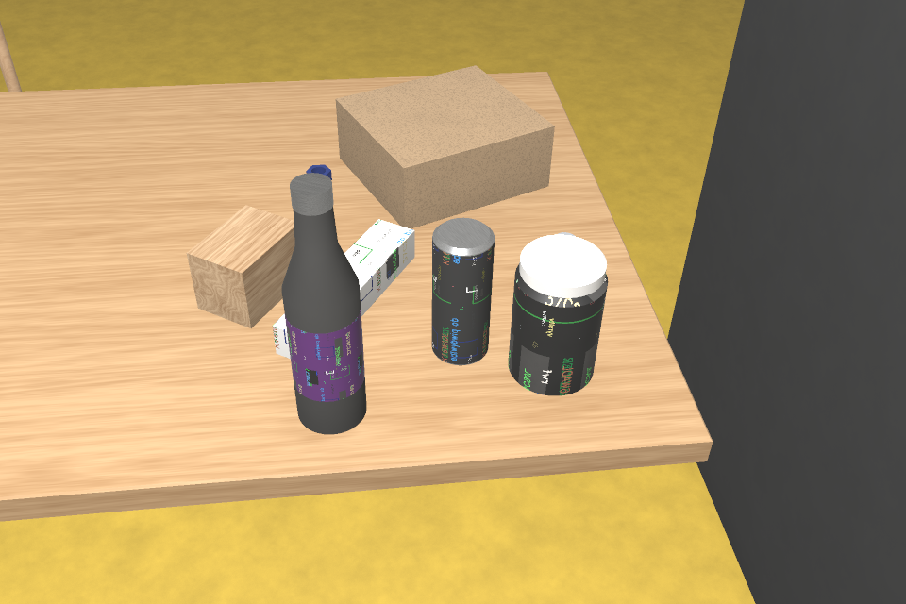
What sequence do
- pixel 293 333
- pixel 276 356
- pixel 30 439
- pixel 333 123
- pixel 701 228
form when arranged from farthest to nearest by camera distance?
pixel 701 228, pixel 333 123, pixel 276 356, pixel 30 439, pixel 293 333

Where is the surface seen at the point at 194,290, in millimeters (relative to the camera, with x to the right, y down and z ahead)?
(-249, -11, 883)

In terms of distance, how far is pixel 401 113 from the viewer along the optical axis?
3.414 ft

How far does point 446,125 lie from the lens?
1.022 m

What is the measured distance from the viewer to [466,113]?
3.423ft

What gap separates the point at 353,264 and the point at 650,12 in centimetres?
254.2

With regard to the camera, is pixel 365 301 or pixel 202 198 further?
pixel 202 198

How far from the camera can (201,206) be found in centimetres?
103.4

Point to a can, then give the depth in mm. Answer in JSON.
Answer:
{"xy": [461, 290], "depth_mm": 780}

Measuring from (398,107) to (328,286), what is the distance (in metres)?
0.429

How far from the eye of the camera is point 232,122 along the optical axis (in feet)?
3.879

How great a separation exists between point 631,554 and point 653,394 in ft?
2.344

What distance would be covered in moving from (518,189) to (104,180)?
1.591 ft

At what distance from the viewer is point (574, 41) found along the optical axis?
293.5cm

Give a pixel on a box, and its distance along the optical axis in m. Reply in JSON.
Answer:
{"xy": [444, 144], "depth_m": 0.989}

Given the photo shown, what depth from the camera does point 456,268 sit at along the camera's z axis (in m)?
0.765

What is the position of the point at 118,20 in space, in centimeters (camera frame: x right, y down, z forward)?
(-109.7, -92.3, 299.3)

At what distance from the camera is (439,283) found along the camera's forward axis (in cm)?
78.7

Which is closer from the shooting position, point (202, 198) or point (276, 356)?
point (276, 356)
